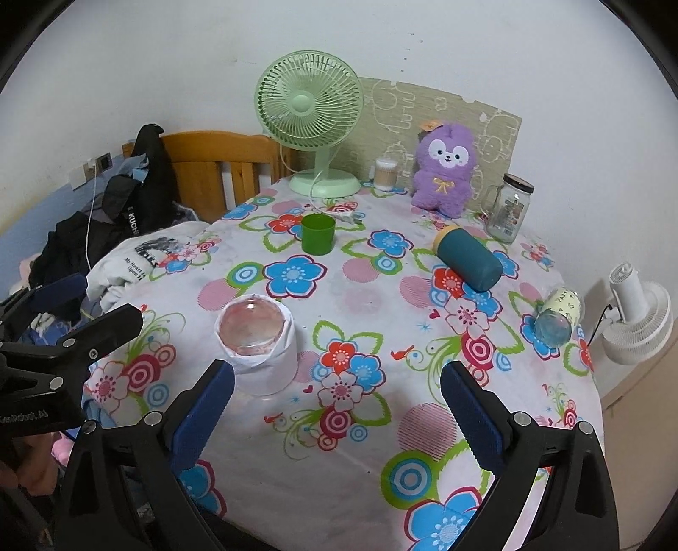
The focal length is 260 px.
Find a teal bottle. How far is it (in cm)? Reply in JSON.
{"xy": [468, 258], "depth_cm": 34.0}
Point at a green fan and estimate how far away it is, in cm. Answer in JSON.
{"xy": [311, 123], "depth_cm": 41.0}
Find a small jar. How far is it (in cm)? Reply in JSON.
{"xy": [557, 316], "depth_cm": 24.8}
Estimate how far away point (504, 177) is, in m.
0.41
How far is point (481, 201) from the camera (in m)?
0.57
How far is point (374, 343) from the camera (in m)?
0.27
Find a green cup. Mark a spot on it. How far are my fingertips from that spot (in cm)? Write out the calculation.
Where the fingertips would meet: at (339, 362), depth ≈ 12.9 cm
Green cup: at (318, 233), depth ≈ 36.1 cm
Ahead = object depth - fingertip depth = 36.1 - 12.9 = 23.2 cm
Right of the fingertips ≈ -2.7 cm
Down from the fingertips ≈ -11.6 cm
Distance = √(ahead² + right² + down²) = √(23.2² + (-2.7)² + (-11.6)²) = 26.1 cm
